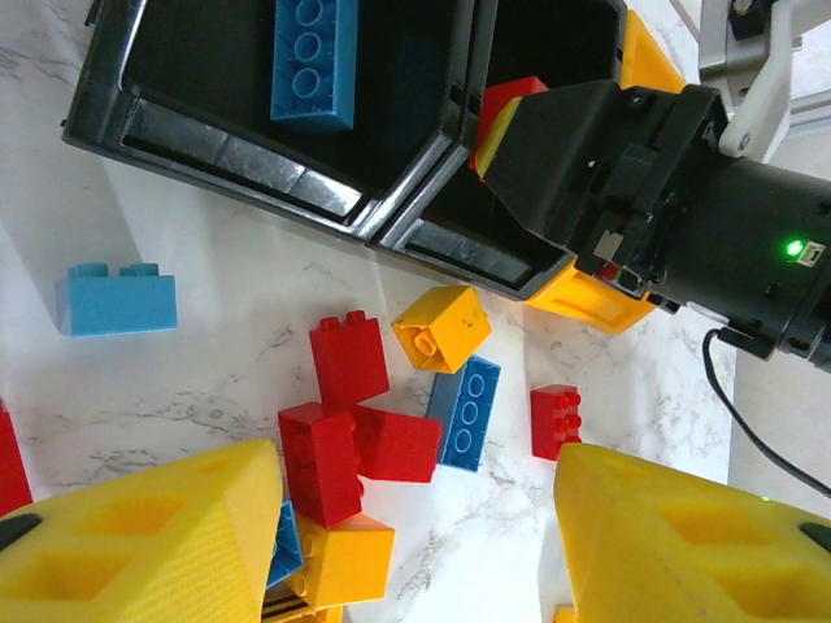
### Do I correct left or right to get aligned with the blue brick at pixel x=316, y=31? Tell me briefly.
I'd say left.

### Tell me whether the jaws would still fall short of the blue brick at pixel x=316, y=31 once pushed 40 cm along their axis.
no

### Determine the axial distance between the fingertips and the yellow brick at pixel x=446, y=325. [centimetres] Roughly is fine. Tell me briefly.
16 cm or so.

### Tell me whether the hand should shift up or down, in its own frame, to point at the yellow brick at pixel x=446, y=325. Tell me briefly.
It's down.

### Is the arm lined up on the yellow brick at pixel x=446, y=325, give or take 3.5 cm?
no

